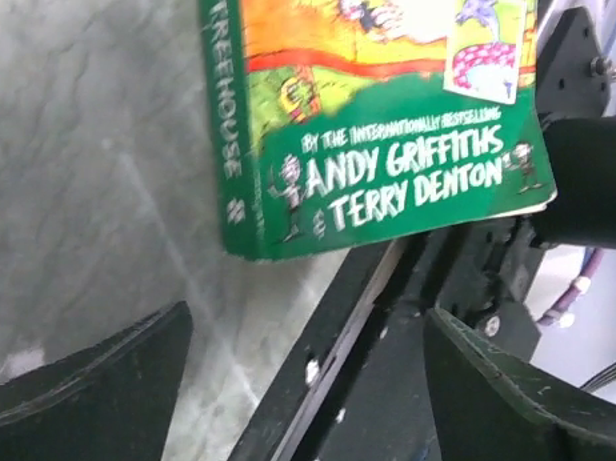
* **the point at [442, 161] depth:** 0.18 m
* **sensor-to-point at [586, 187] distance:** 0.22 m
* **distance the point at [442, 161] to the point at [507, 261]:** 0.09 m
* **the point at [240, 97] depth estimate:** 0.14 m
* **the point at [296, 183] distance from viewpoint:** 0.15 m
